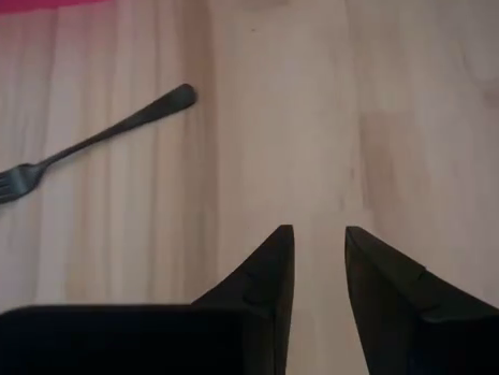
In this picture, the lone dark fork located at (x=59, y=154) is left of the gripper or right? Reply in plain English.
=> Looks like left.
if the hand moves 11 inches straight ahead, does it still fall short of the lone dark fork located at (x=59, y=154)
=> nope
